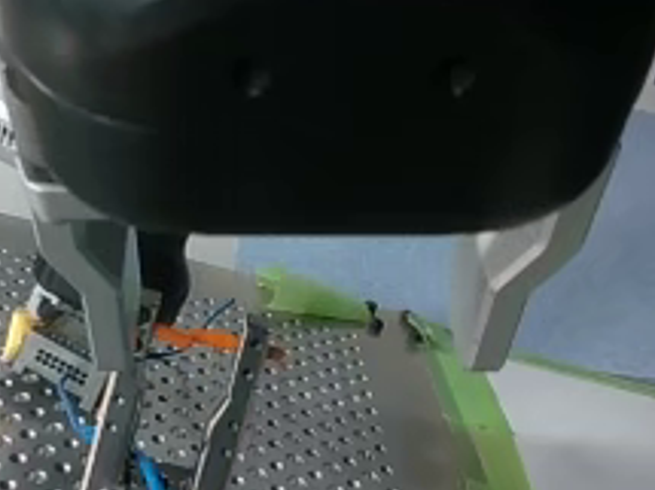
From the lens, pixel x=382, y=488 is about 463 mm away.
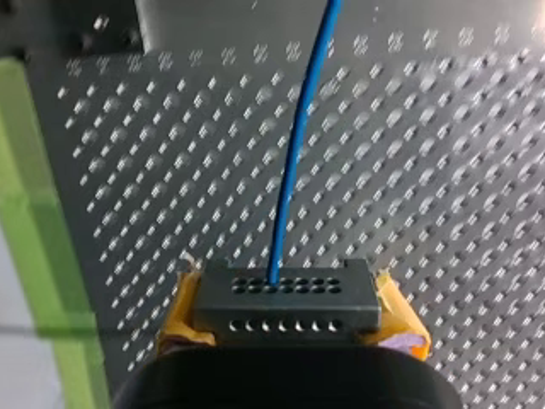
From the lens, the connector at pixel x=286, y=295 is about 115 mm away.
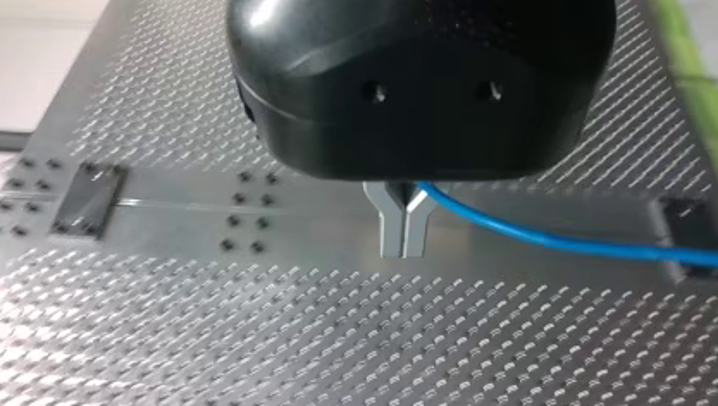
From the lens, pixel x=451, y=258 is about 518 mm away.
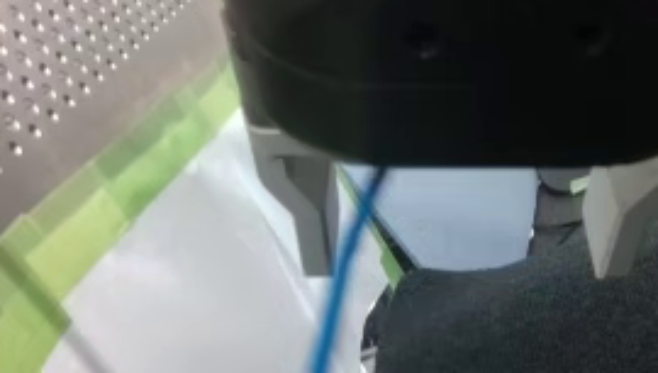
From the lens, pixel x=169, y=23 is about 570 mm away.
